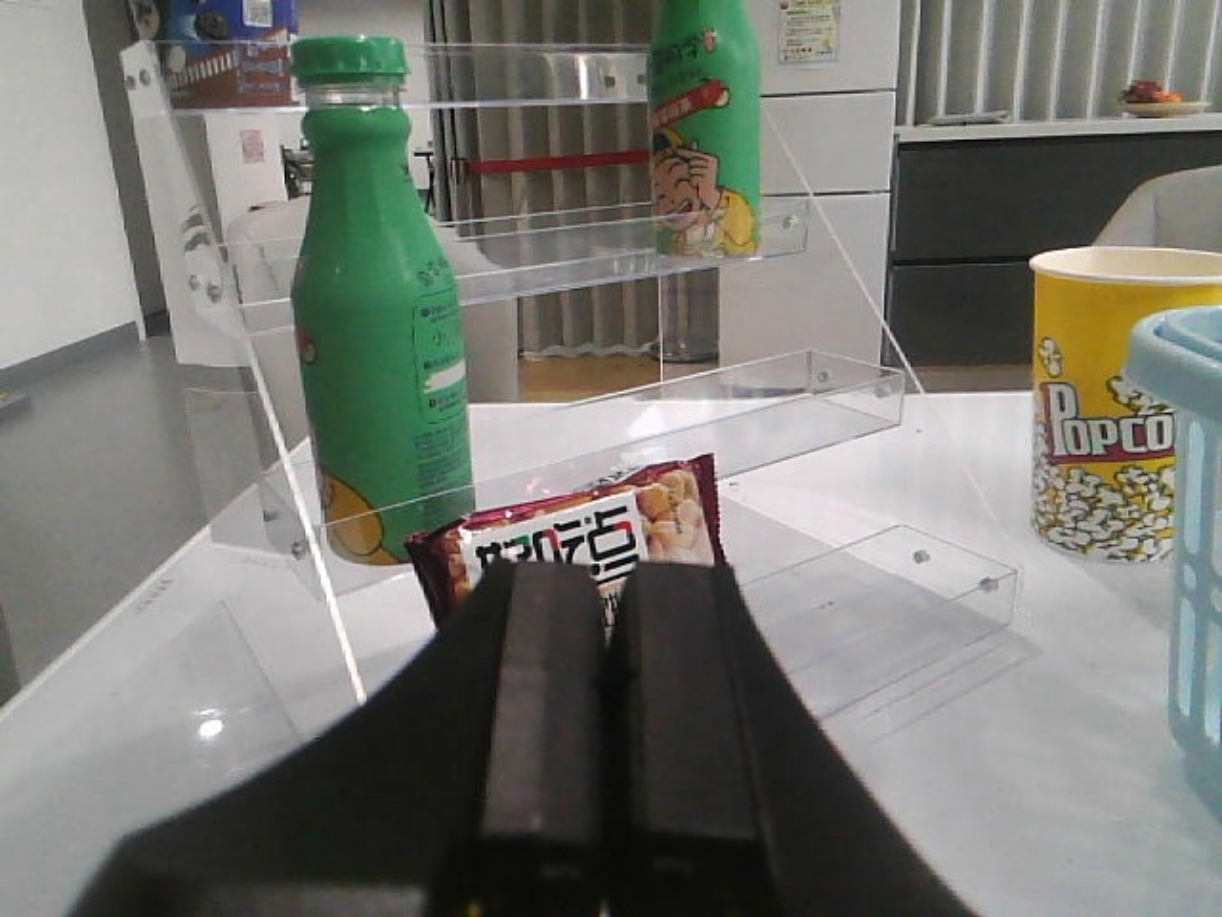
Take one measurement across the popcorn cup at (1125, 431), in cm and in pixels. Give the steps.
Real span: about 20.0 cm
Edges: (1125, 247), (1125, 560)
Span in the image = 560 - 247 = 313 px
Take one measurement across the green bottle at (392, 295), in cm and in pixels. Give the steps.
Real span: about 6.3 cm
Edges: (292, 308), (456, 287)
Span in the image = sqrt((456 - 292)^2 + (308 - 287)^2) = 165 px
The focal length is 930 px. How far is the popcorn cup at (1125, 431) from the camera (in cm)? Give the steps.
Depth = focal length * real span / span in the image = 930 * 20.0 / 313 = 59.4 cm
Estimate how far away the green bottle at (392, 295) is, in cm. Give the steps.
Depth = focal length * real span / span in the image = 930 * 6.3 / 165 = 35.5 cm
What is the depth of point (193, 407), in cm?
55.3
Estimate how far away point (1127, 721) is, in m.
0.428
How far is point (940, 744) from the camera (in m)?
0.419
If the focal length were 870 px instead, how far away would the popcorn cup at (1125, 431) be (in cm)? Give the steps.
Depth = focal length * real span / span in the image = 870 * 20.0 / 313 = 55.6 cm
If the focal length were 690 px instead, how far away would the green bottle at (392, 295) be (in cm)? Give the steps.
Depth = focal length * real span / span in the image = 690 * 6.3 / 165 = 26.3 cm
